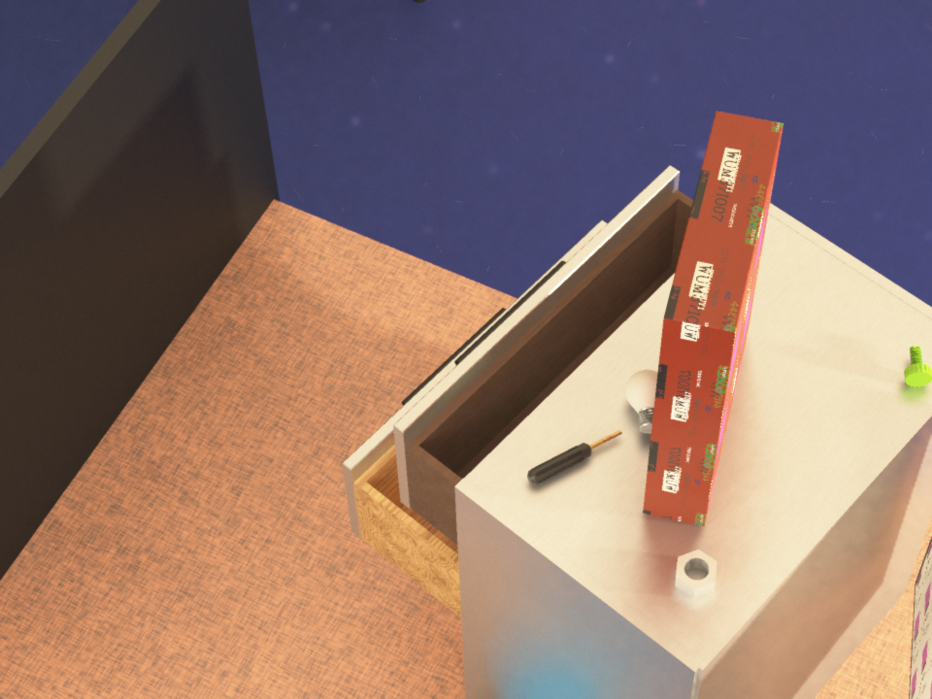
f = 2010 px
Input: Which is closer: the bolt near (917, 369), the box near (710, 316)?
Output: the box
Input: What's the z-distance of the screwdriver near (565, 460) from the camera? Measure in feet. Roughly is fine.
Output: approximately 6 feet
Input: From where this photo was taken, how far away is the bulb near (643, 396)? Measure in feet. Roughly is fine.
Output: approximately 6 feet
